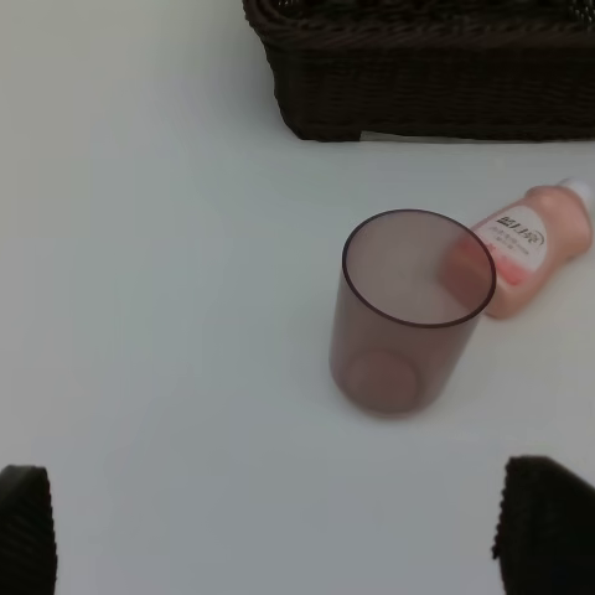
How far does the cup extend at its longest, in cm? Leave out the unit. 10.7
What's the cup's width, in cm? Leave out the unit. 6.4
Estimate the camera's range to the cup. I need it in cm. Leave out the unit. 38.4
